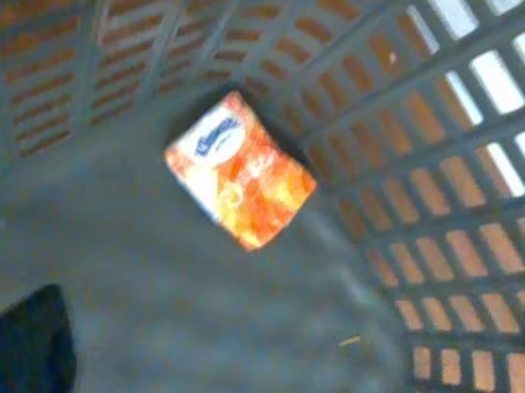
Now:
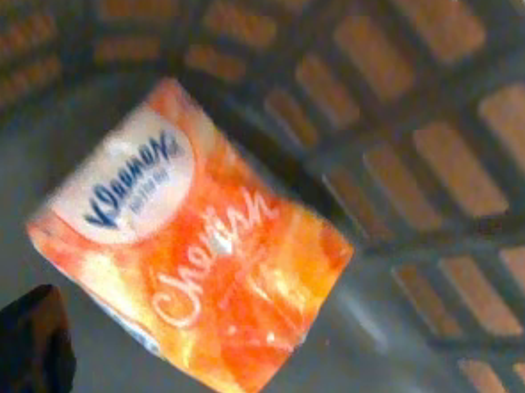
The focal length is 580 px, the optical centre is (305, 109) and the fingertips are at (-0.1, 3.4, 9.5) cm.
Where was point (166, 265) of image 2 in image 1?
[229, 177]
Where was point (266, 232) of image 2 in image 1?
[275, 169]
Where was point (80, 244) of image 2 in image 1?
[191, 163]
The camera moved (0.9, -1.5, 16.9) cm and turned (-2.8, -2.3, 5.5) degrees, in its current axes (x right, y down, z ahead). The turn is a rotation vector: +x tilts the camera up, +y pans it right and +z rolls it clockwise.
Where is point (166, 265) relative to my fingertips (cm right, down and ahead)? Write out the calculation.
Same point in image 1: (229, 177)
Lens distortion: small
Corrected for the turn = (229, 177) rotated by (2.8, 2.3, -5.5) degrees = (258, 154)
Disparity in y = 154 − 265 = -111 px
Pixels from centre = 154 − 109 = 45 px
Depth = (focal length × move down − pixels from centre × move ahead) ÷ disparity = (580 × (-1.5) − 45 × 16.9) ÷ (-111) = (-870 − 760.5) ÷ (-111) = -1630.5 ÷ (-111) = 14.7 cm
Right of the camera = (x − centre x) × depth ÷ focal length = (166 − 305) × 14.7 ÷ 580 = -3.5 cm
Down from the camera = (y − centre y) × depth ÷ focal length = (265 − 109) × 14.7 ÷ 580 = 4.0 cm
Offset = (right, down, depth) − fingertips = (-3.5, 4.0, 14.7) − (-0.1, 3.4, 9.5) = (-3.4, 0.6, 5.2) cm
Between the fingers? no
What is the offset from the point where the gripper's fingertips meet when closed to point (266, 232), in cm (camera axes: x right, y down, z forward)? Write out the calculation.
Same point in image 1: (275, 169)
Lens distortion: small
Corrected for the turn = (275, 169) rotated by (2.8, 2.3, -5.5) degrees = (303, 142)
Disparity in y = 142 − 232 = -90 px
Pixels from centre = 142 − 109 = 33 px
Depth = (focal length × move down − pixels from centre × move ahead) ÷ disparity = (580 × (-1.5) − 33 × 16.9) ÷ (-90) = (-870 − 557.7) ÷ (-90) = -1427.7 ÷ (-90) = 15.9 cm
Right of the camera = (x − centre x) × depth ÷ focal length = (266 − 305) × 15.9 ÷ 580 = -1.1 cm
Down from the camera = (y − centre y) × depth ÷ focal length = (232 − 109) × 15.9 ÷ 580 = 3.4 cm
Offset = (right, down, depth) − fingertips = (-1.1, 3.4, 15.9) − (-0.1, 3.4, 9.5) = (-1.0, 0.0, 6.4) cm
Between the fingers? no
